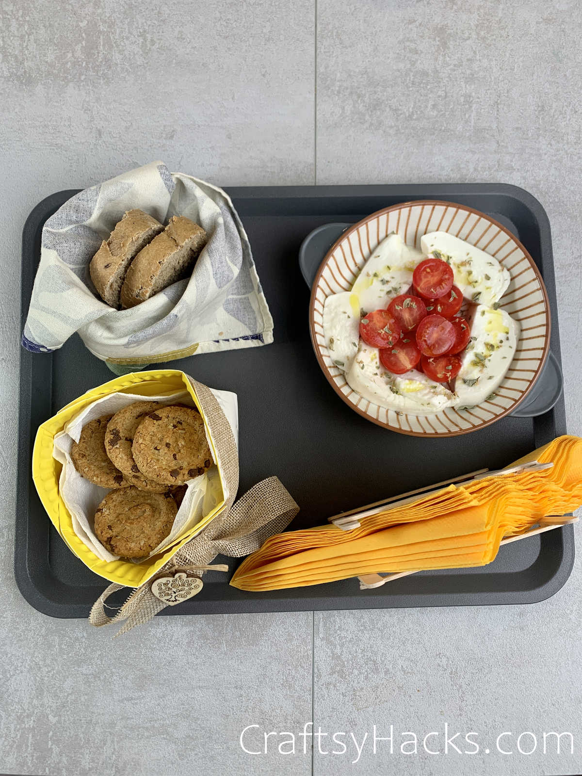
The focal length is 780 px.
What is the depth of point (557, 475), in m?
0.554
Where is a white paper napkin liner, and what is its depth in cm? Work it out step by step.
Position in the image: (93, 493)
Edges: (59, 489), (237, 444)
Span in the image = √((237 - 59)² + (489 - 444)²) = 184 px
Actual span ≈ 13.1 cm
Distance from the camera = focal length · actual span / span in the image = 780 · 13.1 / 184 = 55.5 cm
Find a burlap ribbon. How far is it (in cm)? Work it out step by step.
Position in the image: (219, 531)
Edges: (120, 634), (268, 478)
Span in the image = √((268 - 120)² + (634 - 478)²) = 215 px
Actual span ≈ 15.8 cm
Distance from the camera = focal length · actual span / span in the image = 780 · 15.8 / 215 = 57.3 cm
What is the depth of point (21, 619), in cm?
64.3
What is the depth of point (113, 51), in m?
0.677
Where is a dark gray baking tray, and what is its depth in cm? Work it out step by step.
Position in the image: (302, 421)
Edges: (23, 432), (562, 409)
Span in the image = √((562 - 23)² + (432 - 409)²) = 539 px
Actual span ≈ 42.8 cm
Distance from the camera = focal length · actual span / span in the image = 780 · 42.8 / 539 = 61.9 cm
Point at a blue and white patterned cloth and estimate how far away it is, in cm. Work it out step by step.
Position in the image: (166, 313)
Edges: (36, 278), (257, 278)
Span in the image = 257 - 36 = 221 px
Actual span ≈ 15.8 cm
Distance from the camera = focal length · actual span / span in the image = 780 · 15.8 / 221 = 55.8 cm
